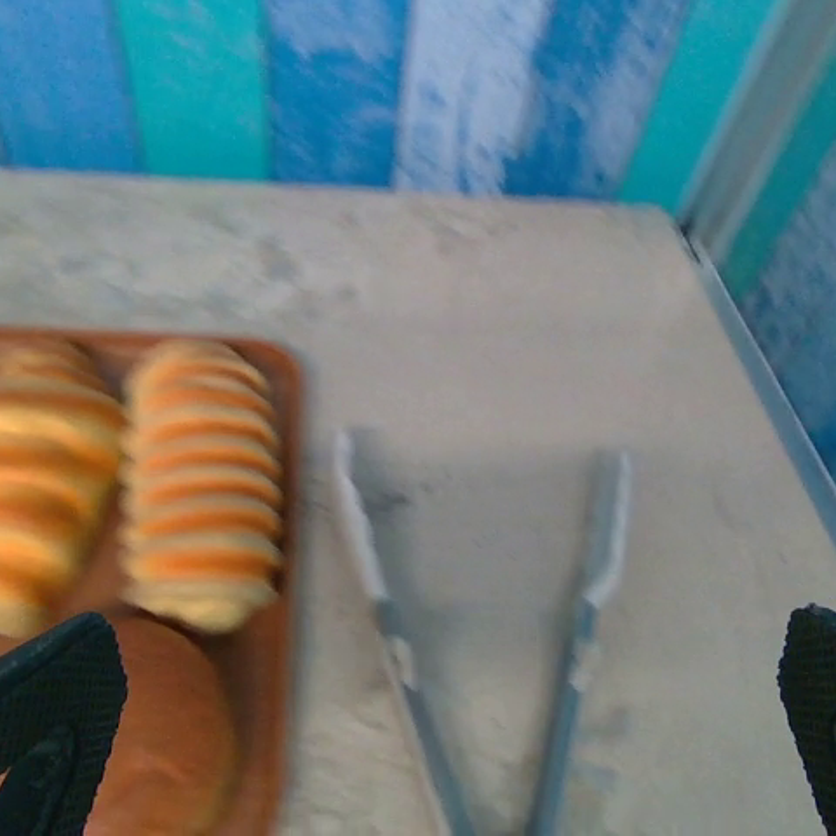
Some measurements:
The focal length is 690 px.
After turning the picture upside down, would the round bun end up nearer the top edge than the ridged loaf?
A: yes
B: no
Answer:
A
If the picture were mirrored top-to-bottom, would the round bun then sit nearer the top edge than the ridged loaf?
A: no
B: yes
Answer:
B
